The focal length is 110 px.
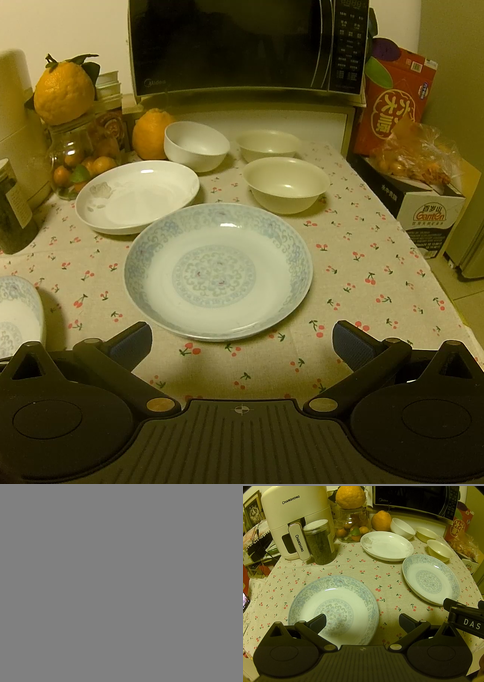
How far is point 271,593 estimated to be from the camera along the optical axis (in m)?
0.256

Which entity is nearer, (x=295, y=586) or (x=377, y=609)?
(x=377, y=609)

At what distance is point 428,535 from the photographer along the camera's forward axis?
1.395 feet

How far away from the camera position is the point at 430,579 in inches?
10.46

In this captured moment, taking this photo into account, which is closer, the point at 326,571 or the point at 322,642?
the point at 322,642

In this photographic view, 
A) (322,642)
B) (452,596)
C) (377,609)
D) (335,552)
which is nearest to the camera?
(322,642)

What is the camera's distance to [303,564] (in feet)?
1.068

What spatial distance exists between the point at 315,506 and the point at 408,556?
31.1cm

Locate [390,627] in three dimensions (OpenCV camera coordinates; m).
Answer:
(0.053, 0.074, 0.200)

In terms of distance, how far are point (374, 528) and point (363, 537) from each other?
147 millimetres

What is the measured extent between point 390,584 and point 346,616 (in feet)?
0.421

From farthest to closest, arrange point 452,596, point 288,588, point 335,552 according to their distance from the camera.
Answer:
point 335,552 → point 288,588 → point 452,596

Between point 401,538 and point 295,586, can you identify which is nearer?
point 295,586

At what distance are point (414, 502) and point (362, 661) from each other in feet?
1.879

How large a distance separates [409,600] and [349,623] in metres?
0.141

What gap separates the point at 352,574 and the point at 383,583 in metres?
0.082

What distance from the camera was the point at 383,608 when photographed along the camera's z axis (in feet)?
0.741

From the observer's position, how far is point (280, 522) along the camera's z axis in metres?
0.220

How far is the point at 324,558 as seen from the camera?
11.94 inches

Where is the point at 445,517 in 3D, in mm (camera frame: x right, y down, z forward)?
(437, -375, 372)

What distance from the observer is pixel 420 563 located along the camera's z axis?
0.992 feet

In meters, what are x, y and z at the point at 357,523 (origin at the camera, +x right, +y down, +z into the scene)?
(-0.019, -0.239, 0.361)

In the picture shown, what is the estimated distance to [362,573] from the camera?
0.952 ft
